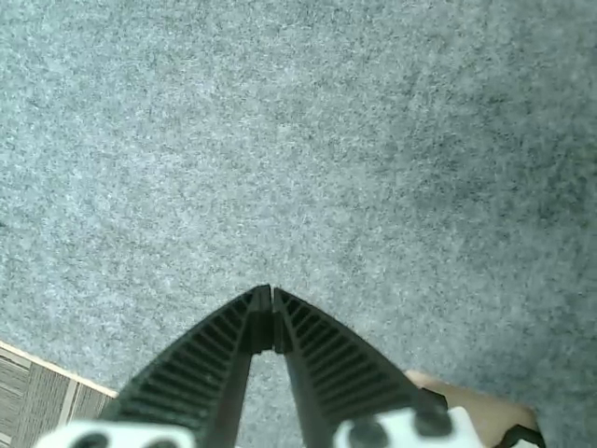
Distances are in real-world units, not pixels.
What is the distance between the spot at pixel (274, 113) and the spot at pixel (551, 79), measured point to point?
14.3 centimeters

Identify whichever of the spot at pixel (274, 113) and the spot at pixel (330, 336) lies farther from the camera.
The spot at pixel (274, 113)

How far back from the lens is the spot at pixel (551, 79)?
21.2 centimeters

